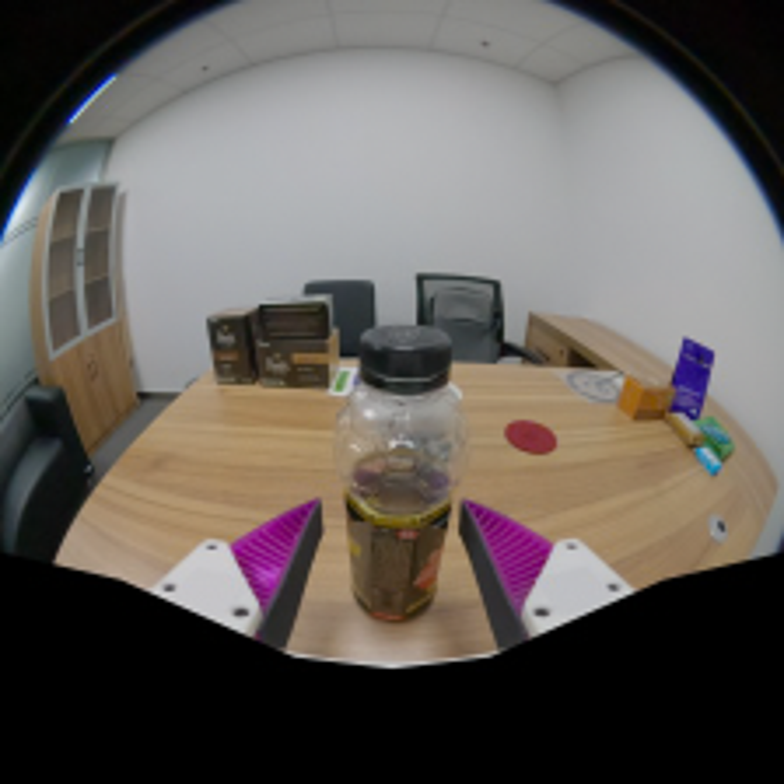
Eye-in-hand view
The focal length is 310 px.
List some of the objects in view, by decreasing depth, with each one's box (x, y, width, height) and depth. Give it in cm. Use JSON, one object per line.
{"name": "black mesh office chair", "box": [304, 280, 74, 77], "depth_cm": 148.8}
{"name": "wooden cabinet", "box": [525, 312, 84, 56], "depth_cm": 128.6}
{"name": "black mesh office chair", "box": [416, 273, 126, 91], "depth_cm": 127.0}
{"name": "dark brown box", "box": [256, 329, 84, 59], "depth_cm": 55.8}
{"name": "dark brown box", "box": [206, 308, 53, 77], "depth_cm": 53.2}
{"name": "dark brown box", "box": [259, 294, 73, 49], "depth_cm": 52.1}
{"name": "orange box", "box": [616, 374, 60, 46], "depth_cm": 47.1}
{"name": "red round coaster", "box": [504, 420, 52, 35], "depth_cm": 45.7}
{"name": "plastic bottle", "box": [336, 326, 130, 294], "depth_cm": 12.7}

